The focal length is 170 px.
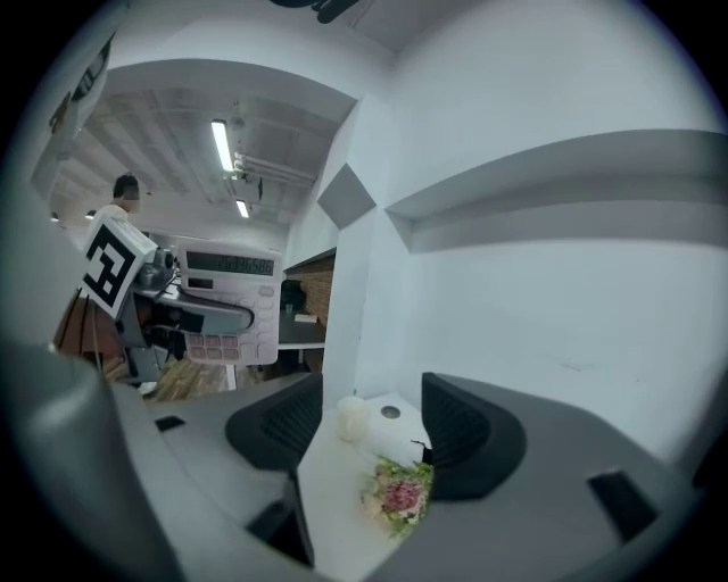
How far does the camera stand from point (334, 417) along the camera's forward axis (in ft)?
1.46

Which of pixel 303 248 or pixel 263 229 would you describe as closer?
pixel 303 248

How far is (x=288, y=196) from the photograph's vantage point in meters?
3.64

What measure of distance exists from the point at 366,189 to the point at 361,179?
0.05 m

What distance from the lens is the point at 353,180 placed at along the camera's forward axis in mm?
610

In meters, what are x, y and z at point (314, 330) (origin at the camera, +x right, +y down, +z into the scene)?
(-0.501, 0.400, 1.498)

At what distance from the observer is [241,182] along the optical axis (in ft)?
9.20

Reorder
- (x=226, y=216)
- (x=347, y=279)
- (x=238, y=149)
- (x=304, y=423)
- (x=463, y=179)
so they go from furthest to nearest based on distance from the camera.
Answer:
(x=226, y=216) > (x=238, y=149) > (x=347, y=279) > (x=463, y=179) > (x=304, y=423)

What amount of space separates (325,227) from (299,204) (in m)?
3.08

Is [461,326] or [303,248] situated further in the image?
[303,248]

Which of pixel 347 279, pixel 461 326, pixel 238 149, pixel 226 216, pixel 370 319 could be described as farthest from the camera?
pixel 226 216

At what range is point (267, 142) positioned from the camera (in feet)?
6.62

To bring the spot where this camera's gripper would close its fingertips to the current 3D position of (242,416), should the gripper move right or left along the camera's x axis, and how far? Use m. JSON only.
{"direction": "left", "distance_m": 0.039}

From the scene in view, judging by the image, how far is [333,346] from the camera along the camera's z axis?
84.7 cm

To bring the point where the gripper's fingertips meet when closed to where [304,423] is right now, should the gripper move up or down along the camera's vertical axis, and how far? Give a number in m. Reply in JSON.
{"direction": "down", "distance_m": 0.018}

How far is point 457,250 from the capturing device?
529mm

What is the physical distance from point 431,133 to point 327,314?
5.122 feet

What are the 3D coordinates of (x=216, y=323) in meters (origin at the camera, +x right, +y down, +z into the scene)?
(-0.156, 0.038, 0.139)

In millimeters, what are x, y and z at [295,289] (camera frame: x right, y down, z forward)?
(-1157, 41, 2540)

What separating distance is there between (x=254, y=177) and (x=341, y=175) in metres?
3.44

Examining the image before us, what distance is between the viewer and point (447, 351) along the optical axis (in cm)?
50.9

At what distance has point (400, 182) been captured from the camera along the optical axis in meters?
0.57

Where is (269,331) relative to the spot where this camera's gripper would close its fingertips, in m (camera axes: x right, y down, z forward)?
(-0.110, -0.001, 0.072)

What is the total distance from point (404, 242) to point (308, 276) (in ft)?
6.74

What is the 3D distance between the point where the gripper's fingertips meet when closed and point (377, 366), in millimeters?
615

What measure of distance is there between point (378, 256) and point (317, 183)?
243.6 cm

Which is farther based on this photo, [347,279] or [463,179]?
[347,279]
